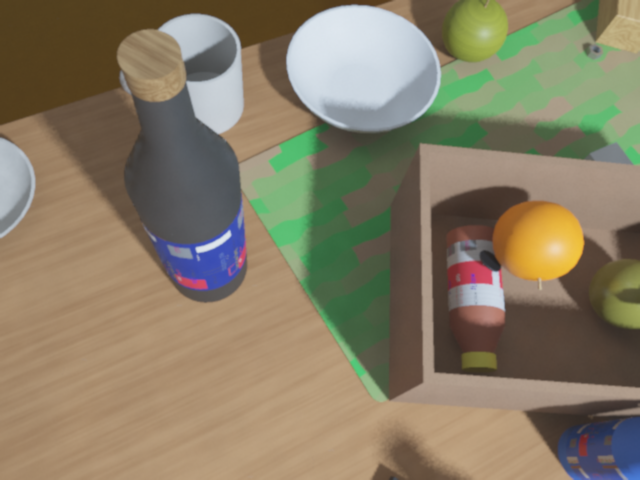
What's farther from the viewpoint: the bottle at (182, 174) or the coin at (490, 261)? The coin.
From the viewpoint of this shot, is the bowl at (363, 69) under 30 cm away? No.
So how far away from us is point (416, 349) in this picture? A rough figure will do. 42 cm.
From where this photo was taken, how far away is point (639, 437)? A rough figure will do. 41 cm.
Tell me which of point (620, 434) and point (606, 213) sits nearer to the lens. Point (620, 434).
